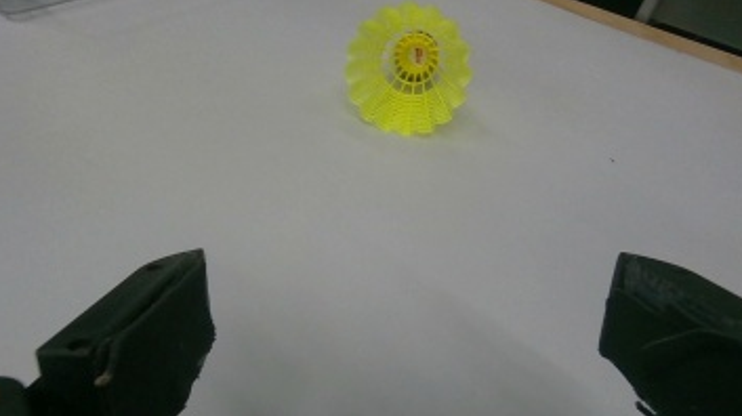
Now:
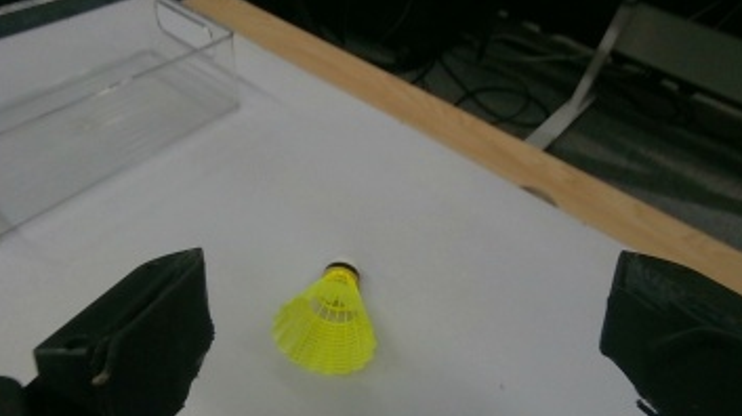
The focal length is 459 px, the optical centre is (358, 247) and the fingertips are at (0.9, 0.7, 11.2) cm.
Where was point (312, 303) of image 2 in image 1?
[387, 71]
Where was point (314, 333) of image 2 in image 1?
[389, 97]
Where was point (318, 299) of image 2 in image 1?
[392, 70]
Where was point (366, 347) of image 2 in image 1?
[451, 105]
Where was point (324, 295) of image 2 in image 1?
[398, 69]
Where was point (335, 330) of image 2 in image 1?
[413, 94]
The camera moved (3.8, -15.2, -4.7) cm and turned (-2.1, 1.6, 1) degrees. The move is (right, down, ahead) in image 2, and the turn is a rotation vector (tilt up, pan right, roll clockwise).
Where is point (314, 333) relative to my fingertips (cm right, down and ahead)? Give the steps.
Match in image 1: (389, 97)
Lens distortion: small
Without the rotation = (389, 97) rotated by (2.1, -1.6, -1) degrees = (374, 78)
Shift in y = 78 - 333 = -255 px
Pixels from centre = 78 - 247 = -169 px
Depth = (focal length * move down - pixels from centre * move ahead) / shift = (459 * (-15.2) - (-169) * (-4.7)) / (-255) = (-6976.8 - 794.3) / (-255) = -7771.1 / (-255) = 30.5 cm
Right of the camera = (x - centre x) * depth / focal length = (314 - 358) * 30.5 / 459 = -2.9 cm
Down from the camera = (y - centre y) * depth / focal length = (333 - 247) * 30.5 / 459 = 5.7 cm
From the fingertips = (right, down, depth) - fingertips = (-2.9, 5.7, 30.5) - (0.9, 0.7, 11.2) = (-3.8, 5.0, 19.3) cm
Between the fingers? no
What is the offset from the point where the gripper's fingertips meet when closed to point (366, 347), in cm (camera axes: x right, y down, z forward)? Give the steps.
Match in image 1: (451, 105)
Lens distortion: small
Without the rotation = (451, 105) rotated by (2.1, -1.6, -1) degrees = (436, 86)
Shift in y = 86 - 347 = -261 px
Pixels from centre = 86 - 247 = -161 px
Depth = (focal length * move down - pixels from centre * move ahead) / shift = (459 * (-15.2) - (-161) * (-4.7)) / (-261) = (-6976.8 - 756.7) / (-261) = -7733.5 / (-261) = 29.6 cm
Right of the camera = (x - centre x) * depth / focal length = (366 - 358) * 29.6 / 459 = 0.5 cm
Down from the camera = (y - centre y) * depth / focal length = (347 - 247) * 29.6 / 459 = 6.4 cm
From the fingertips = (right, down, depth) - fingertips = (0.5, 6.4, 29.6) - (0.9, 0.7, 11.2) = (-0.4, 5.7, 18.4) cm
Between the fingers? no
